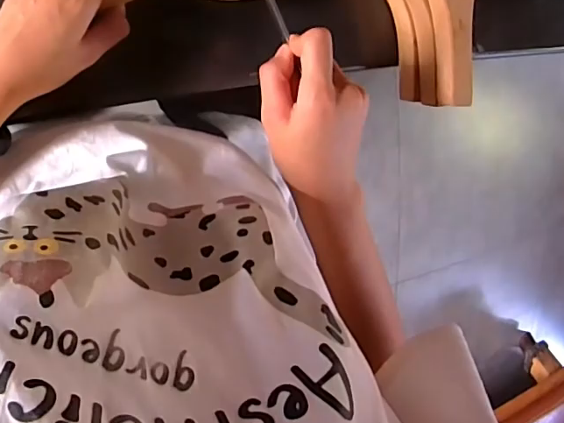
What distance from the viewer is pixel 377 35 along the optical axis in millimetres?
481

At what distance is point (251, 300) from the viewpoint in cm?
26.8

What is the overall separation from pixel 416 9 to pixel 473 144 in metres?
1.451

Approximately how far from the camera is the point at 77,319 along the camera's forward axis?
0.212 metres

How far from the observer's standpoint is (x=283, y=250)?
0.994 ft

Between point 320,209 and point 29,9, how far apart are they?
0.240 m

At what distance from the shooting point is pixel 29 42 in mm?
291

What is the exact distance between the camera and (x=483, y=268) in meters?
2.066

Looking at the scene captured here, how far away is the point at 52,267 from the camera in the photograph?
0.223 meters

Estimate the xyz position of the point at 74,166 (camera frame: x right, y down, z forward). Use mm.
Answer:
(-139, -31, 342)

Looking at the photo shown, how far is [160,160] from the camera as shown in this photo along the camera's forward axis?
34.7 cm

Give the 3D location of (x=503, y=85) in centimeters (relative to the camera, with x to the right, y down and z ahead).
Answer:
(77.5, -39.9, 168.6)

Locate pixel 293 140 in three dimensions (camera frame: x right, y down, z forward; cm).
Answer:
(0.8, -4.5, 34.9)

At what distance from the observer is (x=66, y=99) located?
41.5cm
